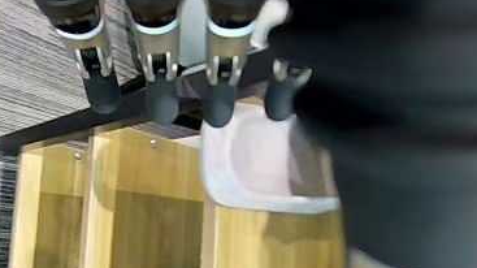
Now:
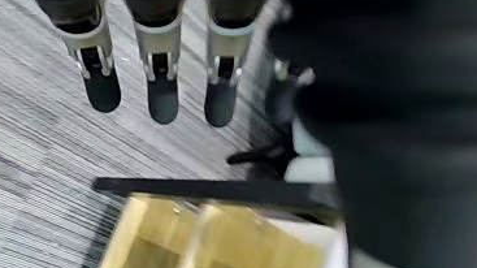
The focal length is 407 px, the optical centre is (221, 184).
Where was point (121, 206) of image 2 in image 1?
[16, 166]
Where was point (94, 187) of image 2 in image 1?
out of view
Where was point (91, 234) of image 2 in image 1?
out of view
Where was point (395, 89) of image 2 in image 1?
on the gripper
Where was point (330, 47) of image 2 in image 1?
on the gripper
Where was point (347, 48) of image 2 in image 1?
on the gripper
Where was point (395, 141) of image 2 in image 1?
on the gripper
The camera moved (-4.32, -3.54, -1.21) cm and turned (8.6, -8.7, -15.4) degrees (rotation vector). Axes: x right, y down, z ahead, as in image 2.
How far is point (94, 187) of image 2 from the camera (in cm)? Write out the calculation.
In image 1: out of view, so can't triangulate
Depth by eye ~ 70.7 cm
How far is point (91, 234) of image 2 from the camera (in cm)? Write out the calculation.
In image 1: out of view, so can't triangulate
Depth by eye ~ 71.0 cm
